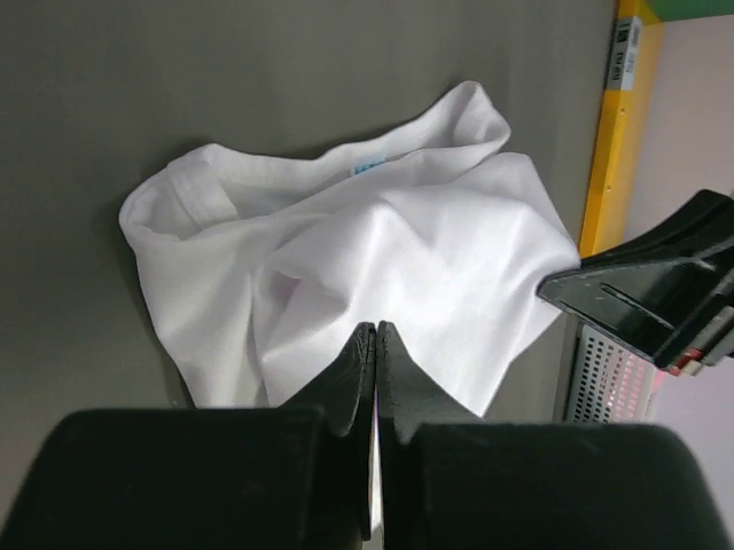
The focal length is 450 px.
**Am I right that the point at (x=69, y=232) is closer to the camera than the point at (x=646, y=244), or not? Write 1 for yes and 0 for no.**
1

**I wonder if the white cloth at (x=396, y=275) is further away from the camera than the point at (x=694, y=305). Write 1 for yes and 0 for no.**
0

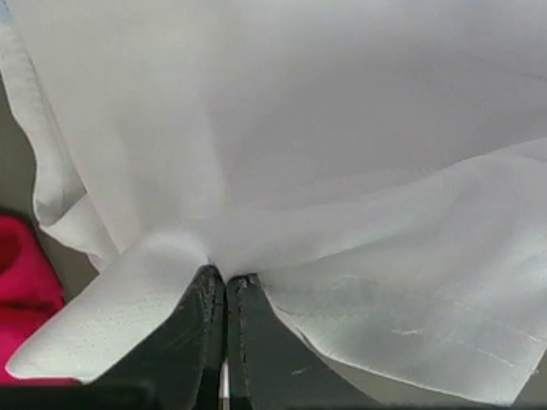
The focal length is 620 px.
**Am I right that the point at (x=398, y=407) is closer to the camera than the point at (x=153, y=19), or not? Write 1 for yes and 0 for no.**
1

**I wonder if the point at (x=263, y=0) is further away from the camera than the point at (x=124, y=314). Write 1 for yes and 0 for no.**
1

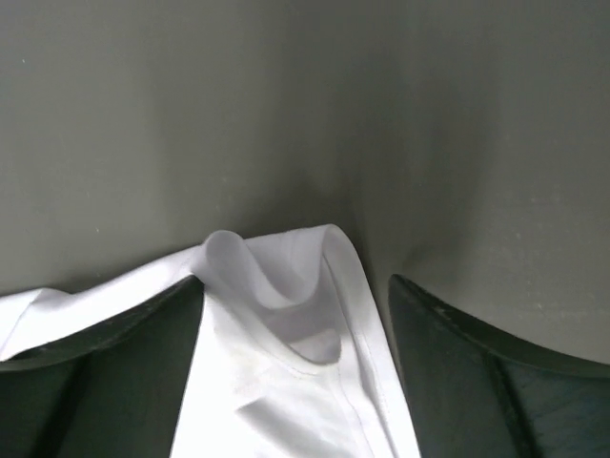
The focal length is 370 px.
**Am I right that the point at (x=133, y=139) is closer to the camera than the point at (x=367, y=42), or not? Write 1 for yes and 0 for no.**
0

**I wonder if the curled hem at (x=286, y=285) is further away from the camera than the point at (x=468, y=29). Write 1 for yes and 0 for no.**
1

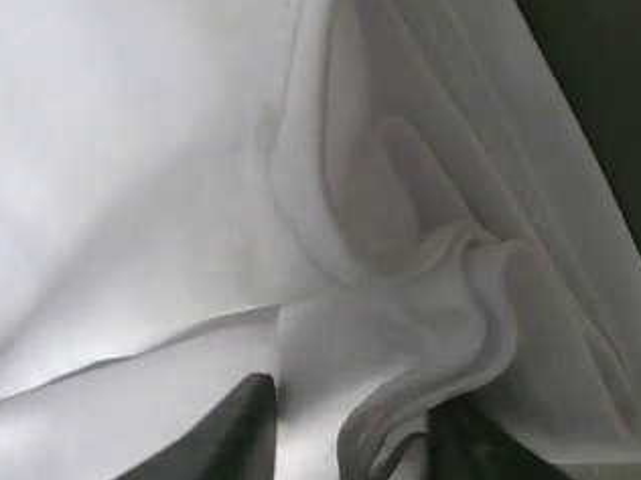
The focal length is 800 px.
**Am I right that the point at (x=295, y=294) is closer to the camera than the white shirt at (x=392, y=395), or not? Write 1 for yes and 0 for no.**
0

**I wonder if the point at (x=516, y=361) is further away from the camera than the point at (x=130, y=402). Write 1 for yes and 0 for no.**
0

